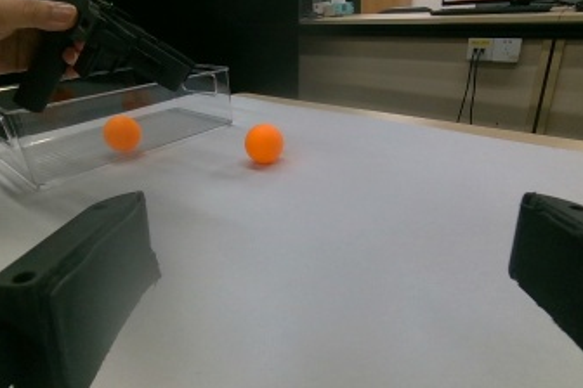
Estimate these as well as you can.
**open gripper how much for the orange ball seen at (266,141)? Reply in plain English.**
For the orange ball seen at (266,141), the width is 38 mm.

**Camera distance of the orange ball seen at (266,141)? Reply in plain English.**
Seen from the camera, the orange ball seen at (266,141) lies at a depth of 371 mm.

